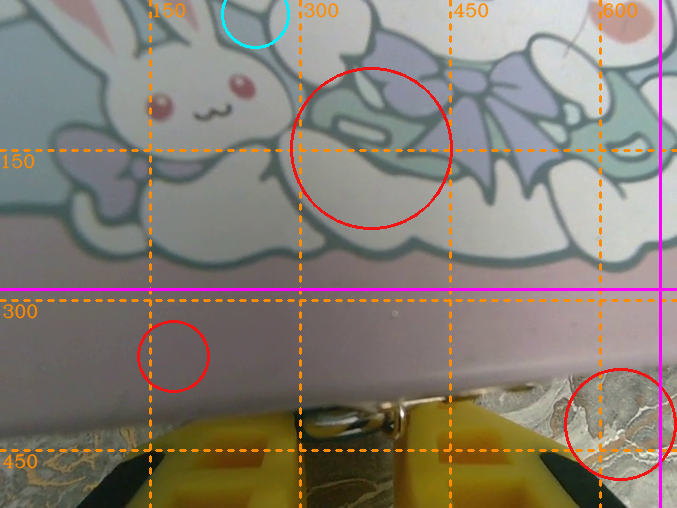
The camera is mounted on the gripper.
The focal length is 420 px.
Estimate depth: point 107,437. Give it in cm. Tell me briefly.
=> Looks like 8.7 centimeters.
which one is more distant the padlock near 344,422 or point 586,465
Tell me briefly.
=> I think point 586,465.
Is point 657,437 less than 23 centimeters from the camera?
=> Yes
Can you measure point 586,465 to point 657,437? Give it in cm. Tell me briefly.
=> That's roughly 2.6 centimeters.
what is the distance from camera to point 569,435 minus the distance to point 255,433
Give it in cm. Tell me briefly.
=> Around 4.3 centimeters, I think.
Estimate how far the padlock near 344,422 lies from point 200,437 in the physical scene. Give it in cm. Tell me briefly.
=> That's roughly 2.3 centimeters.
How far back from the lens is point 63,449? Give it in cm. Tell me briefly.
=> Looks like 8.6 centimeters.
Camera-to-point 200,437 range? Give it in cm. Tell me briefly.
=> Roughly 6.6 centimeters from the viewpoint.
